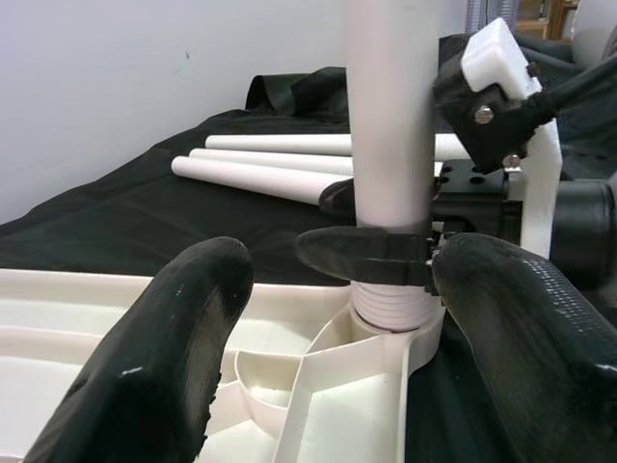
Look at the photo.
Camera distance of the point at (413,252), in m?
It's 0.176 m away.
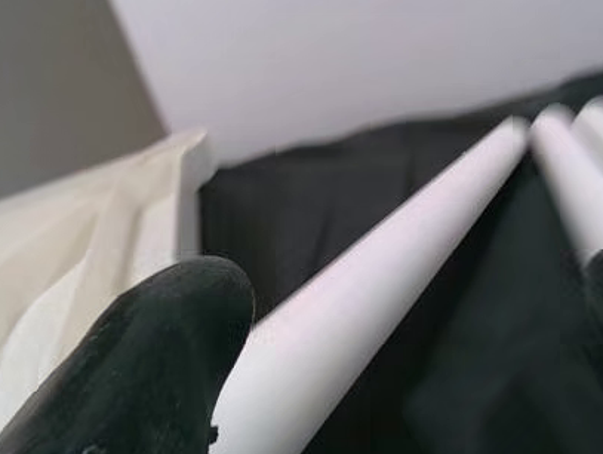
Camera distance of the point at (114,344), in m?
It's 0.072 m away.
